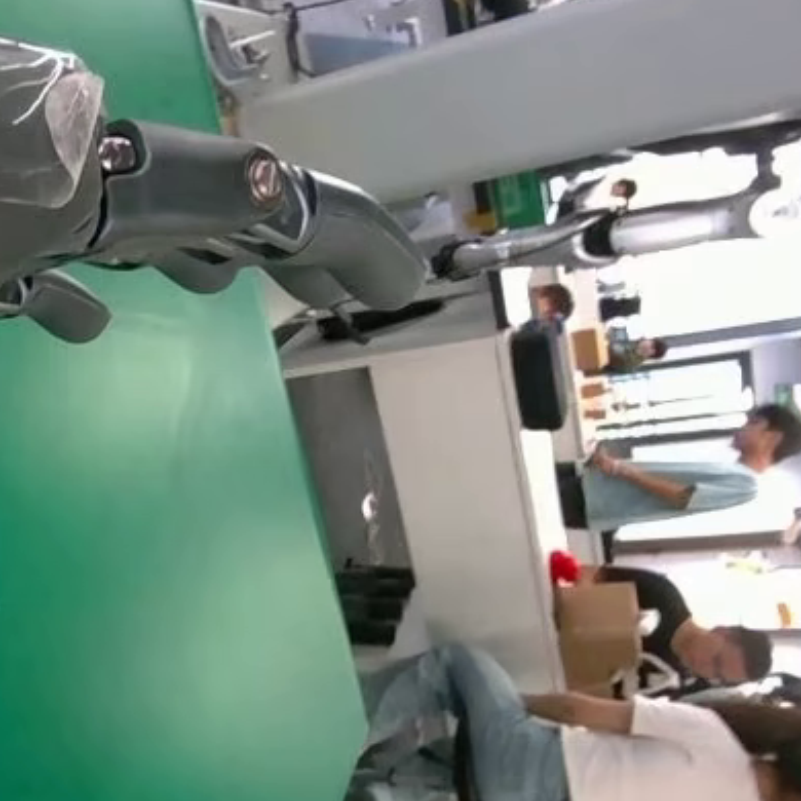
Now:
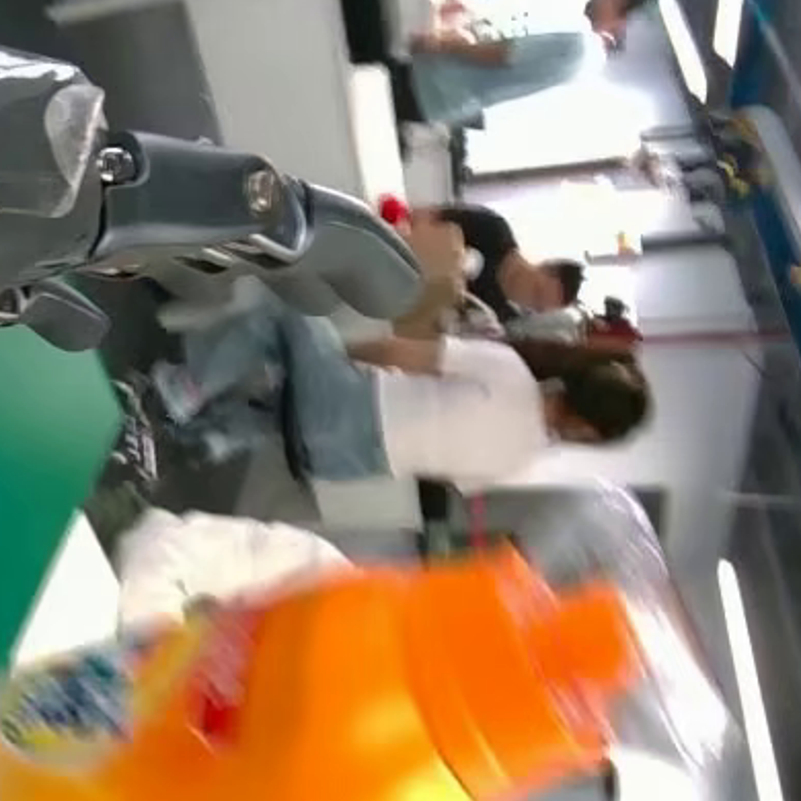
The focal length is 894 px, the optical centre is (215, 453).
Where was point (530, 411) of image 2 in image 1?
[744, 783]
